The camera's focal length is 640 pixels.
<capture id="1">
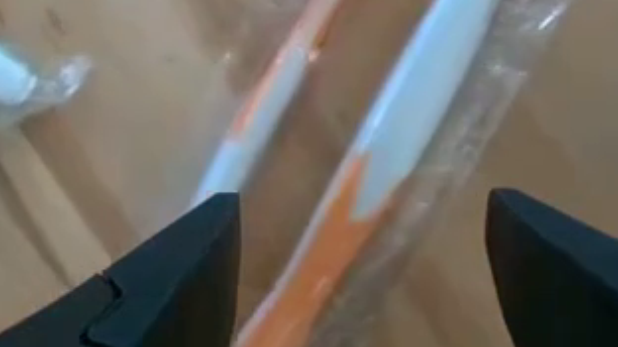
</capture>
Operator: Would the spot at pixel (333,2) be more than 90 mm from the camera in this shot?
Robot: yes
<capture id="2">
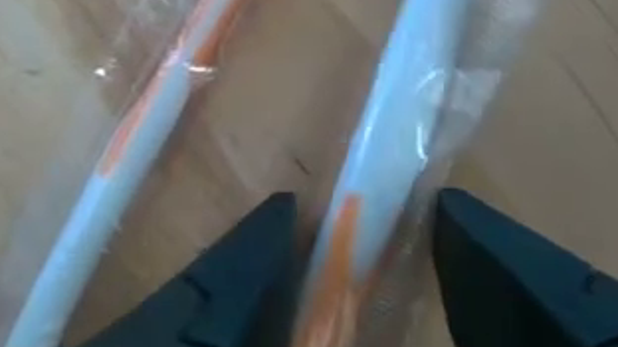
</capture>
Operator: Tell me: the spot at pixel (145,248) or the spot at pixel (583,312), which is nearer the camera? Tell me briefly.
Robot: It looks like the spot at pixel (583,312) is nearer.
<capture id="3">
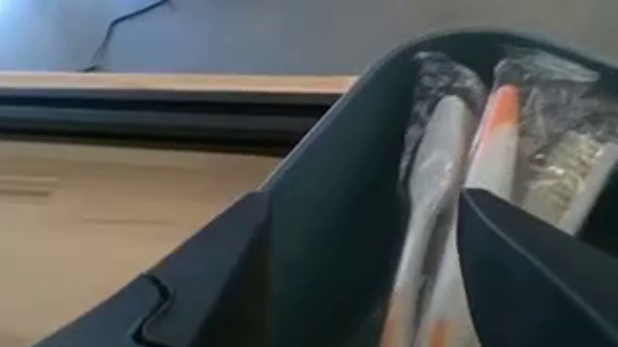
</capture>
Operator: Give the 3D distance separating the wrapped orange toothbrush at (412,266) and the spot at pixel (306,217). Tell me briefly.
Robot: Roughly 33 mm in a straight line.
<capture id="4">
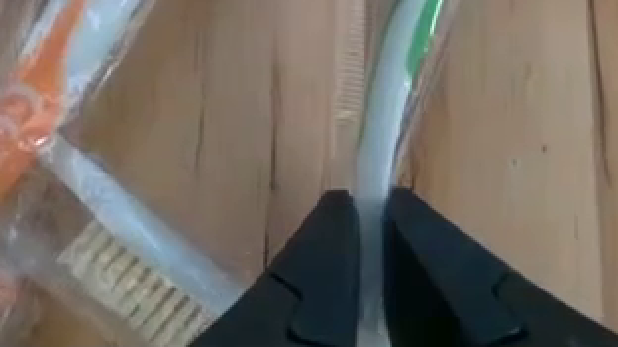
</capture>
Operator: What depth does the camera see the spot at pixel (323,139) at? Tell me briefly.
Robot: Around 122 mm.
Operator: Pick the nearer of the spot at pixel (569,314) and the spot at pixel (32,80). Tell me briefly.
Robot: Going with the spot at pixel (569,314).
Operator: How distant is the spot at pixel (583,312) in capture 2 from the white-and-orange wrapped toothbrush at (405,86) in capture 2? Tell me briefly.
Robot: Estimated: 53 mm.
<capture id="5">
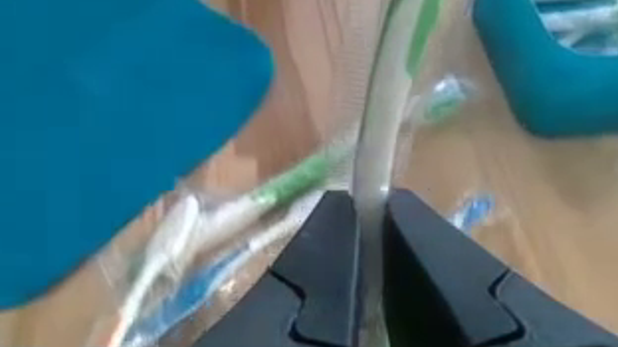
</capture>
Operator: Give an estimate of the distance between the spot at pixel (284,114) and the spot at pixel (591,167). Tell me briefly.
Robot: It comes to 157 mm.
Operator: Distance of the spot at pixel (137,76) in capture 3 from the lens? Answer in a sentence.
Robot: The spot at pixel (137,76) in capture 3 sits about 311 mm away.
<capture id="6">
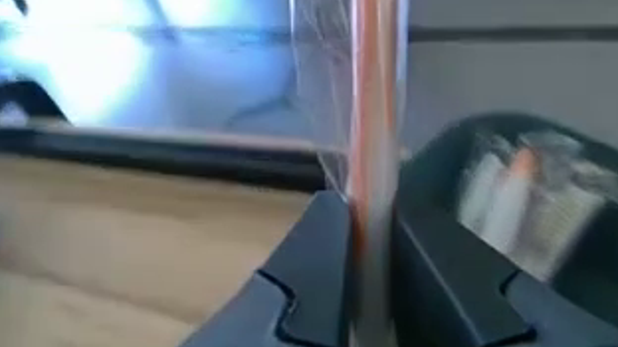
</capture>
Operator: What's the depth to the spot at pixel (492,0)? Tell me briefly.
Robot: 1965 mm from the camera.
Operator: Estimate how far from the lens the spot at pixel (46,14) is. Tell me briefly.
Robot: Estimated at 2957 mm.
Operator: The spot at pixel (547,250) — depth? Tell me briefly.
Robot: The depth is 252 mm.
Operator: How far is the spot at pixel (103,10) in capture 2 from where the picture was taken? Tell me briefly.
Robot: Approximately 116 mm.
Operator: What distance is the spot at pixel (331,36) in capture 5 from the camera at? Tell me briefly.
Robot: I'd estimate 369 mm.
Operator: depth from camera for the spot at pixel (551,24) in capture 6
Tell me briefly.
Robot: Roughly 1800 mm.
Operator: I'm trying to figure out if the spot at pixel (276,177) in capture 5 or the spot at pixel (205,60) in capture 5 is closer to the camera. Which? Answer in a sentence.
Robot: The spot at pixel (276,177) in capture 5 is nearer the lens.
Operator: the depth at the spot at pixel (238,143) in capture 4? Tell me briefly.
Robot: It's roughly 122 mm from the lens.
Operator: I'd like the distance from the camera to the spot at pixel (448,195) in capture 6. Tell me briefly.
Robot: Its depth is about 279 mm.
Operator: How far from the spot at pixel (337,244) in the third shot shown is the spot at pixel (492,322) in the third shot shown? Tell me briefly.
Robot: Around 105 mm.
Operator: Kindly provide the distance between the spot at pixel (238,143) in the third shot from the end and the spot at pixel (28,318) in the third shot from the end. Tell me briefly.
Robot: They're about 48 mm apart.
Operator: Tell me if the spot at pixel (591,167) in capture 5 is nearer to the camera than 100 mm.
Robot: no
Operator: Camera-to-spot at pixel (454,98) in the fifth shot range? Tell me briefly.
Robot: I'd estimate 341 mm.
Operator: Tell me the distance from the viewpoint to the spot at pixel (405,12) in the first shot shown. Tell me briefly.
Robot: Roughly 132 mm from the viewpoint.
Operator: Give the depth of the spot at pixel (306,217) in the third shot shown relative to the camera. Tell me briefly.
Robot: The depth is 181 mm.
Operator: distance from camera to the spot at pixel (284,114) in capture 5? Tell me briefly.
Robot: Estimated at 334 mm.
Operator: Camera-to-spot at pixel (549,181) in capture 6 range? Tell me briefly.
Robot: 258 mm from the camera.
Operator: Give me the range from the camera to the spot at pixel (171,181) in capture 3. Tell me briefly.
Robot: Depth: 282 mm.
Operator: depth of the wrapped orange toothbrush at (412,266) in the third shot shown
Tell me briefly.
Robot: I'd say 165 mm.
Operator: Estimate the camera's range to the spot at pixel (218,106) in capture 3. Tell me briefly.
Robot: Looks like 282 mm.
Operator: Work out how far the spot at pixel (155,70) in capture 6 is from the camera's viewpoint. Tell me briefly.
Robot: It's about 2300 mm away.
